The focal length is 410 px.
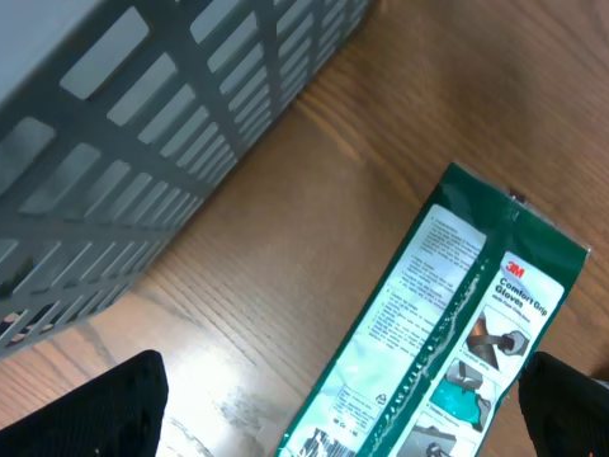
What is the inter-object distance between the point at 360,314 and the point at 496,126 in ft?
0.644

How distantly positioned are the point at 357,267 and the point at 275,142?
12.2cm

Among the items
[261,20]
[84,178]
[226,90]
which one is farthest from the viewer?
[226,90]

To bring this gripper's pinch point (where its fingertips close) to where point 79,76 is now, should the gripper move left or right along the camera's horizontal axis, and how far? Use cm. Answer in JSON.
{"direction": "left", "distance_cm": 6.1}

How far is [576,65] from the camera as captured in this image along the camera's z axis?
1.120ft

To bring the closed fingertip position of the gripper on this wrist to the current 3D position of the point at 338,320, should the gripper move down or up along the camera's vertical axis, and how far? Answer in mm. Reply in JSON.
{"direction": "down", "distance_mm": 40}

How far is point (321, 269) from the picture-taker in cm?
33.3

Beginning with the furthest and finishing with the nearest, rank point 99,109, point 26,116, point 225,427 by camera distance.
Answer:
point 225,427 → point 99,109 → point 26,116

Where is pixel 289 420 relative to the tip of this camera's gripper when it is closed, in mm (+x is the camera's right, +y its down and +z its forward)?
(-18, 116, 228)

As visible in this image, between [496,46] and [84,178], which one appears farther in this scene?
[496,46]

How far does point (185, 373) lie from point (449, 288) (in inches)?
8.55

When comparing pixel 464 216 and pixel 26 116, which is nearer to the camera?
pixel 26 116

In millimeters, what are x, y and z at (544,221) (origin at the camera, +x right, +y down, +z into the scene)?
(202, -6, 328)

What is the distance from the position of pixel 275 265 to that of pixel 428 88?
0.197 meters

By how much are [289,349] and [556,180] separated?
26.4cm

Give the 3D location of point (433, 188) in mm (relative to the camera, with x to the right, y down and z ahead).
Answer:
(108, -33, 335)

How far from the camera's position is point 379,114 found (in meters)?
0.343

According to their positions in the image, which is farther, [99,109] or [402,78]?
[402,78]

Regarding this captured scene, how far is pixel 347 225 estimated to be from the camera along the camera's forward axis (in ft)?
1.100

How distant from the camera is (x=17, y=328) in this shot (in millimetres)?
194

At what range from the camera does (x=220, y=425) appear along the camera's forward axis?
325 millimetres

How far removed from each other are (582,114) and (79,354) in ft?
1.514

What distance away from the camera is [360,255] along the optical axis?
1.091 ft

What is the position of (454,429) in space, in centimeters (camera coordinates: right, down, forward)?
(11.4, 15.2, 30.1)

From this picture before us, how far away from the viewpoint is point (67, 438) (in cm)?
6.6

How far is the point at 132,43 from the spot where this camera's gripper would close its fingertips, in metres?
0.098

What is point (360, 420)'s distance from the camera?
0.307 metres
